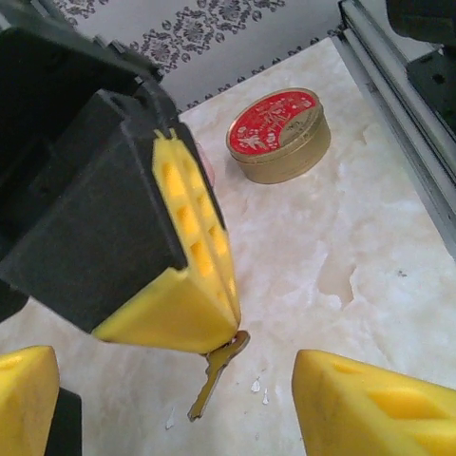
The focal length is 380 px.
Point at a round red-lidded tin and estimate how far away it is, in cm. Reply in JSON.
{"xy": [278, 137], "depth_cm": 35.1}
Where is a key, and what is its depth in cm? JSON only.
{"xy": [218, 358], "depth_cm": 11.6}
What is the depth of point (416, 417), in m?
0.070
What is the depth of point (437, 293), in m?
0.235
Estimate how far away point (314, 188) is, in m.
0.342
